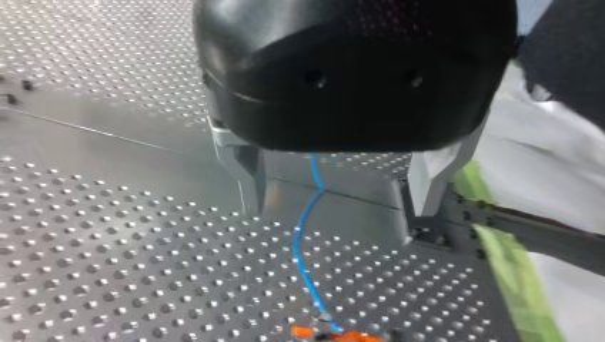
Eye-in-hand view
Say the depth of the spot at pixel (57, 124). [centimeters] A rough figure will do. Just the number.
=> 43
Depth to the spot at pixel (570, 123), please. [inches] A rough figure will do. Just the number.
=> 34
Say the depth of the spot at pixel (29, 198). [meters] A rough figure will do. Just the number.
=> 0.35
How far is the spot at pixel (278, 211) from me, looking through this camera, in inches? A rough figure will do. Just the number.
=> 17
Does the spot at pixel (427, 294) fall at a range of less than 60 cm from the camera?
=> yes
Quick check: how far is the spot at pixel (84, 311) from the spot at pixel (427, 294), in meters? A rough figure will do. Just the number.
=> 0.28
